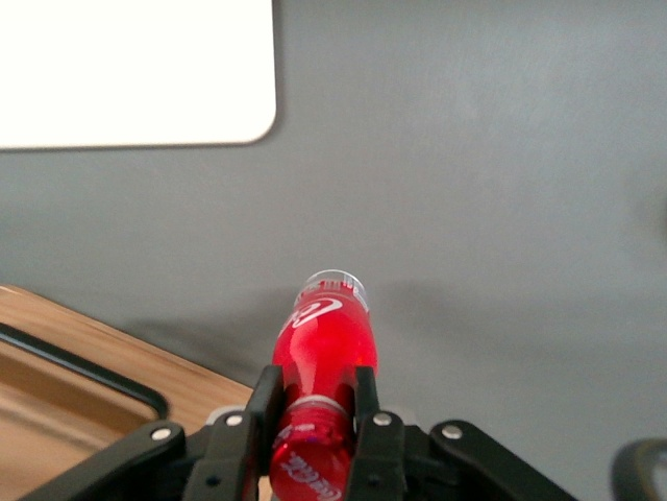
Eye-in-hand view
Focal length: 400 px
### Distance between the surface at <167, 136> and the surface at <200, 302> please
A rough figure will do.
178 millimetres

### Let me know the depth of the surface at <379, 123>. A rough figure will do.
407 millimetres

### what depth is the surface at <511, 237> at
A rough figure will do.
424 millimetres

### Please tell me the depth of the surface at <200, 302> as seen from the camera. A rough figure will do.
440 millimetres

